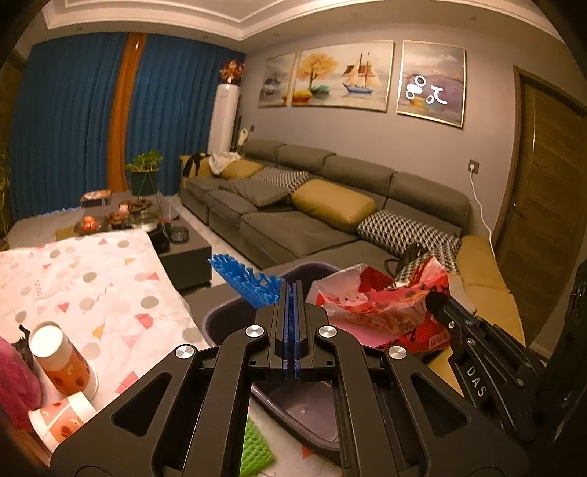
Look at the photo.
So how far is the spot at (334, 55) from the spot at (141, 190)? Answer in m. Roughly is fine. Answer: 2.28 m.
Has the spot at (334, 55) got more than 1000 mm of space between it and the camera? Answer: Yes.
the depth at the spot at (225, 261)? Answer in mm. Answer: 168 mm.
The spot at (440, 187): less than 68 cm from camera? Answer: No.
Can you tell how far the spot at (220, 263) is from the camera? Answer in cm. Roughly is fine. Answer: 17 cm.
